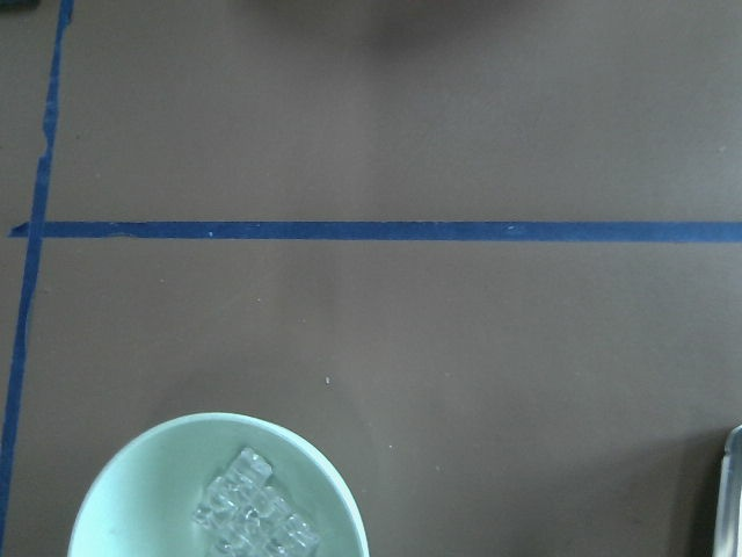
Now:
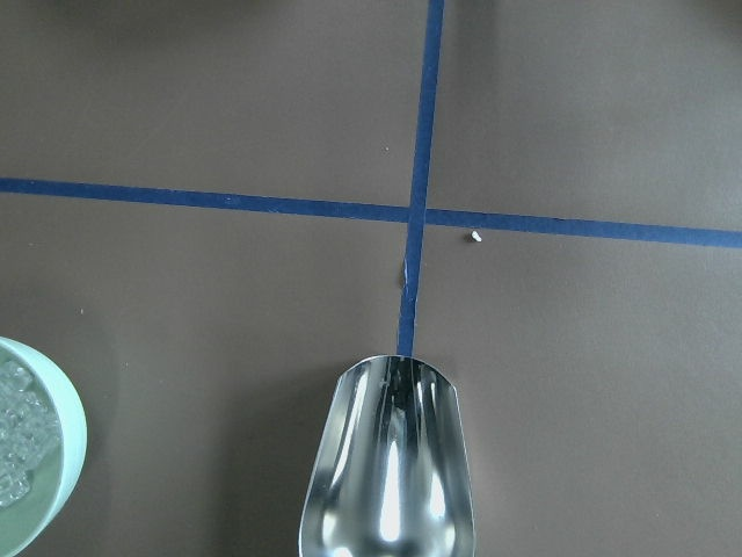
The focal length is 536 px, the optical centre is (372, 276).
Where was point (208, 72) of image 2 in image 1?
[470, 77]
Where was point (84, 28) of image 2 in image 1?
[311, 40]
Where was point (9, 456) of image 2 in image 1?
out of view
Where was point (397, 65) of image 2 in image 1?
[720, 46]
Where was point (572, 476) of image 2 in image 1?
out of view
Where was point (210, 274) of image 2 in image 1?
[494, 325]
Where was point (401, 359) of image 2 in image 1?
out of view
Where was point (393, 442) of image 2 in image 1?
out of view
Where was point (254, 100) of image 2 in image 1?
[533, 104]
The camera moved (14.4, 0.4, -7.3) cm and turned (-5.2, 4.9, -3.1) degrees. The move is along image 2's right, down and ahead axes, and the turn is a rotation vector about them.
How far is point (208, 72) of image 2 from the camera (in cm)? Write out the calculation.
Same point in image 1: (470, 77)
Lens distortion: small
Corrected for the turn = (470, 77) rotated by (5.2, -4.9, 3.1) degrees = (438, 27)
Parallax in x = 438 − 208 = 230 px
Pixels from centre = 438 − 372 = 66 px
Depth = (focal length × move right − pixels from centre × move ahead) ÷ parallax = (536 × 14.4 − 66 × (-7.3)) ÷ 230 = (7718.4 − (-481.8)) ÷ 230 = 8200.2 ÷ 230 = 35.7 cm
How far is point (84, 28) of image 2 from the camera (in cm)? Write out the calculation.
Same point in image 1: (311, 40)
Lens distortion: small
Corrected for the turn = (311, 40) rotated by (5.2, -4.9, 3.1) degrees = (275, -29)
Parallax in x = 275 − 84 = 191 px
Pixels from centre = 275 − 372 = -97 px
Depth = (focal length × move right − pixels from centre × move ahead) ÷ parallax = (536 × 14.4 − (-97) × (-7.3)) ÷ 191 = (7718.4 − 708.1) ÷ 191 = 7010.3 ÷ 191 = 36.7 cm
